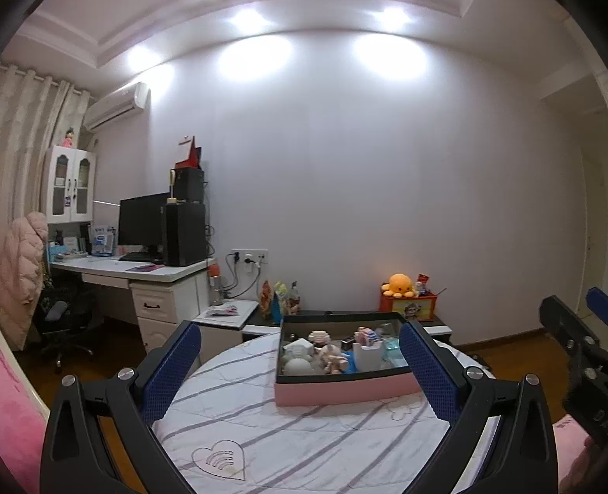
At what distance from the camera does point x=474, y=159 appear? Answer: About 1336 mm from the camera.
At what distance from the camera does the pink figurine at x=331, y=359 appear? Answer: About 352 mm from the camera.
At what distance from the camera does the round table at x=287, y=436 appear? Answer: About 233 mm from the camera.
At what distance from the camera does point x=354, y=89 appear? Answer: About 1368 mm from the camera.
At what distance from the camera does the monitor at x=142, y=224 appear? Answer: About 1398 mm from the camera.
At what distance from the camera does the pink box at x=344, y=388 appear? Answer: About 297 mm from the camera.
